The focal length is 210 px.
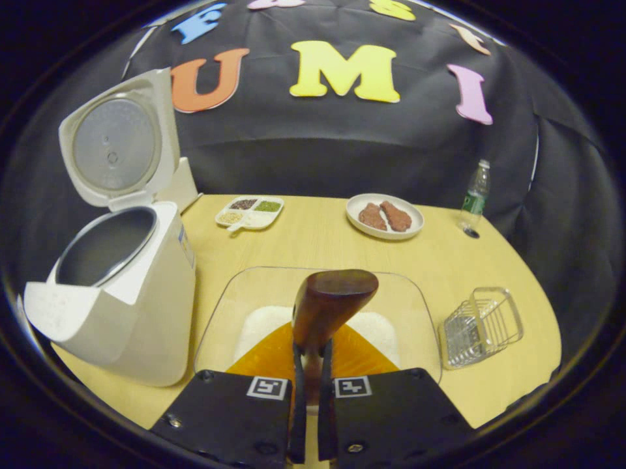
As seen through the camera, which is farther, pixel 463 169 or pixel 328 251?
pixel 463 169

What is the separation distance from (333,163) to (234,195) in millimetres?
348

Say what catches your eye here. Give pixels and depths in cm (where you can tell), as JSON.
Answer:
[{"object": "glass dish", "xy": [412, 293]}, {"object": "table", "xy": [464, 255], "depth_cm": 39.9}, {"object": "wire rack", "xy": [480, 326]}, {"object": "rice cooker", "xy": [132, 312]}, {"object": "wooden spoon", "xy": [328, 306], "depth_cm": 7.6}]

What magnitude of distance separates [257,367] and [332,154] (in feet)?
2.190

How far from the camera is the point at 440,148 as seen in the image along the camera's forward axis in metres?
0.580

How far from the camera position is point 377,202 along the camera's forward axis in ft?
1.914

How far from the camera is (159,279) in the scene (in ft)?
0.563

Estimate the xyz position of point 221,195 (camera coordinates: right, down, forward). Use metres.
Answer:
(-0.315, -0.156, 0.663)

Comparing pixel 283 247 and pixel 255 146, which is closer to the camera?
pixel 283 247

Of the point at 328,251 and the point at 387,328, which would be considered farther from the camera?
the point at 328,251

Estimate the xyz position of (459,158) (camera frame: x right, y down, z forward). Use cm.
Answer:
(54.8, -32.6, 59.1)

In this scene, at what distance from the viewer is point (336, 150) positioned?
0.622m

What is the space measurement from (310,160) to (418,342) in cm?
62.9

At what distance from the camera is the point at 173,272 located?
0.681ft

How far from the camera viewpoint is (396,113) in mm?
536

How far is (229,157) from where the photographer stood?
636 millimetres

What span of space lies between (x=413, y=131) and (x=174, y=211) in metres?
0.711

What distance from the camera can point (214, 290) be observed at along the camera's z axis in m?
0.318
